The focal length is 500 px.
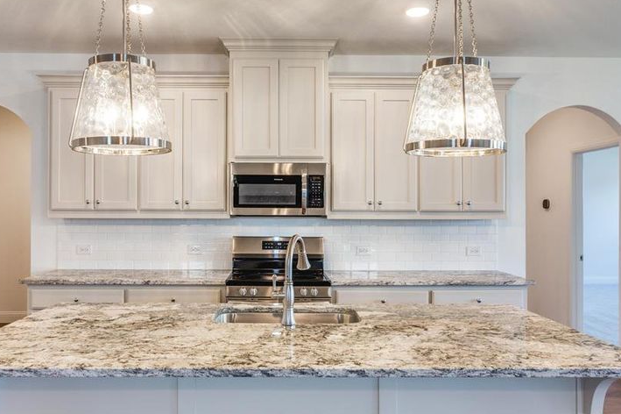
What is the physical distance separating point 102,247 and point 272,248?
4.76 ft

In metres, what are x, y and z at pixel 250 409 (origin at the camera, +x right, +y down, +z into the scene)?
(-0.21, 0.70, 1.75)

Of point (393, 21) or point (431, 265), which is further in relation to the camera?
point (431, 265)

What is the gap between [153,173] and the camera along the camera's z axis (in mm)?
3923

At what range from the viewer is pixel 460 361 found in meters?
1.60

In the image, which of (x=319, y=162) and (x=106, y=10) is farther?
(x=319, y=162)

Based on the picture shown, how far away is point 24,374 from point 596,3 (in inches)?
144

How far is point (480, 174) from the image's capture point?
13.4 feet

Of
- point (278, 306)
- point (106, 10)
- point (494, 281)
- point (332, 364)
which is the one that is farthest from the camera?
point (494, 281)

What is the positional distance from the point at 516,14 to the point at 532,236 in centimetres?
344

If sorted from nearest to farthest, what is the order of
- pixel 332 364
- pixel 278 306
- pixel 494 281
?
pixel 332 364
pixel 278 306
pixel 494 281

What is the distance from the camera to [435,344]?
5.89 feet

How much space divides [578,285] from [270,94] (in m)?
3.87

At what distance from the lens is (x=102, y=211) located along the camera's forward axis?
154 inches

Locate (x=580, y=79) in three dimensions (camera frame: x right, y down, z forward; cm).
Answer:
(230, -109, 443)

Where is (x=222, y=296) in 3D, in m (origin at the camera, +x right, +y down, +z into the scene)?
(-0.65, 0.65, 3.68)

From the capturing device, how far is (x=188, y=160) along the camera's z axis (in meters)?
3.95

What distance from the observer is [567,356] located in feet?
5.52

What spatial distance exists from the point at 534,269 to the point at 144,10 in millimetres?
5101

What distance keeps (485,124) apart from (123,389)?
1567mm

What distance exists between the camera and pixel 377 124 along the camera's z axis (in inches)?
159

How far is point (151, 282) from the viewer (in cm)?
362

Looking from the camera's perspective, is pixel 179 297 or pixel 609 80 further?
pixel 609 80
